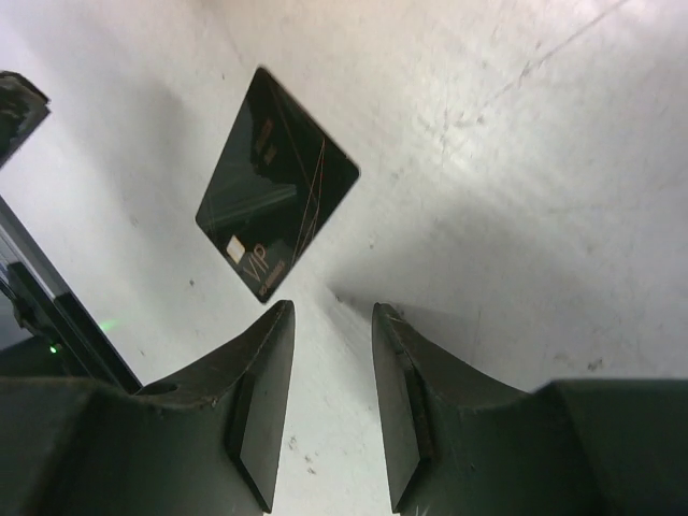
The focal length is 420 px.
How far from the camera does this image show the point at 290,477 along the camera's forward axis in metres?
0.232

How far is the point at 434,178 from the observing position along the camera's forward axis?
0.121m

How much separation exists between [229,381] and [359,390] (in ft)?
0.339

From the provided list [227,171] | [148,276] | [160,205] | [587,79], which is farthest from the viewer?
[148,276]

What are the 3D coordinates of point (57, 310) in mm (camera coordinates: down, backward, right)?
(45, -355, -241)

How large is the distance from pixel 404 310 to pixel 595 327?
0.057 meters

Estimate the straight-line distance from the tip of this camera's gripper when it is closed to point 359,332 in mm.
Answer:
18

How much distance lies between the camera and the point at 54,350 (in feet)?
1.175

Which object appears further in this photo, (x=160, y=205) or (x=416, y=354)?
(x=160, y=205)

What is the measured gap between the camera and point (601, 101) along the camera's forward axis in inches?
3.61

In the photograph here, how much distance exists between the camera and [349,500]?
205 mm

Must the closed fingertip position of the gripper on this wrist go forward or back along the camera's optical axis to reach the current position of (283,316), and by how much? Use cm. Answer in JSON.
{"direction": "back", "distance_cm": 2.5}

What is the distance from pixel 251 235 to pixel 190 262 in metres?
0.054

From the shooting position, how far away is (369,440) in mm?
180

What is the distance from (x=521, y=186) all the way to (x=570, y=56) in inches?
1.21

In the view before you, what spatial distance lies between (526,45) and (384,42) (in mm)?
38

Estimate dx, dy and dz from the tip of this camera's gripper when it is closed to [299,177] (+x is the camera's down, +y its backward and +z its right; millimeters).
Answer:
(-47, -2, -12)

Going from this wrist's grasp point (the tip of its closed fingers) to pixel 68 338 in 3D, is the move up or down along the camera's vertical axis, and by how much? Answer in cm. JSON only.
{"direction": "down", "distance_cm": 5.0}

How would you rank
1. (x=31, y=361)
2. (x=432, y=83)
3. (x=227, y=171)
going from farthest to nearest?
(x=31, y=361) > (x=227, y=171) > (x=432, y=83)

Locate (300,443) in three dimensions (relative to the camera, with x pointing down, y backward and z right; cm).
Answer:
(9.5, -21.3, -2.1)

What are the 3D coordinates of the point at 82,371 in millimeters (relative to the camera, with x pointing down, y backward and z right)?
(96, -351, -217)

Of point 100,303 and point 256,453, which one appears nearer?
point 256,453

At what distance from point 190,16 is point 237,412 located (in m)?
0.149

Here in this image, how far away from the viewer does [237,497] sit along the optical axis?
7.3 cm

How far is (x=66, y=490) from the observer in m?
0.031

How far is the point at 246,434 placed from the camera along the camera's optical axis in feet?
0.239
